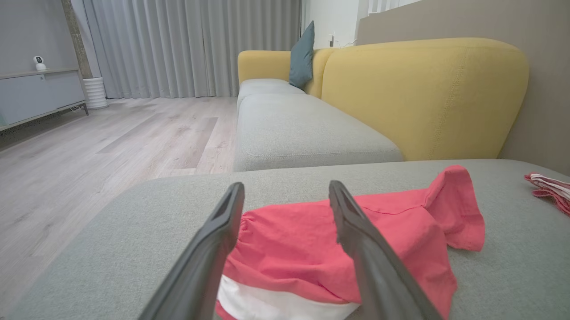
I'd like the distance from the camera to the surface at <91, 133>. Report lengths in centimetres. Number only.
=> 184
From the camera, how far is the surface at <160, 197>? Report lengths in centimetres. Number only.
=> 39
The surface at <64, 47>: less than 500 cm from camera? Reply YES or NO.
=> YES
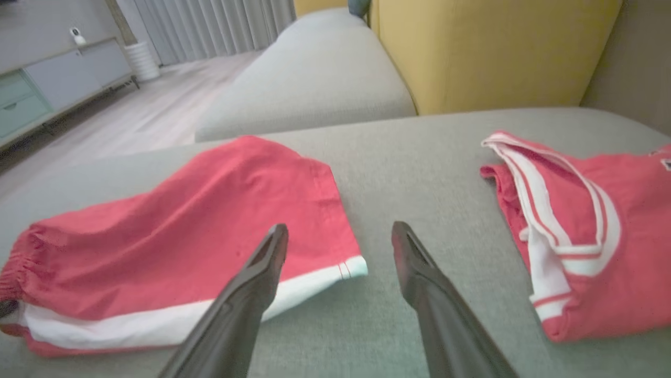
I'd like the distance from the camera to the surface at <619, 210>. Report lengths in centimetres. Number only.
=> 18
From the camera, how far is the surface at <600, 300>? Report lengths in centimetres. Number only.
=> 14
The surface at <489, 74>: less than 30 cm from camera? Reply YES or NO.
=> NO
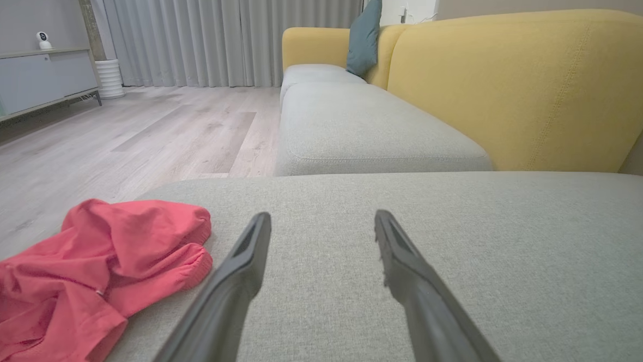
I'd like the distance from the camera to the surface at <200, 60>. Report lengths in centimetres. Number only.
=> 341
From the camera, how far is the surface at <588, 247>? Report lengths in centimetres. Number only.
=> 29
The surface at <326, 97>: less than 71 cm from camera? Reply YES or NO.
=> NO
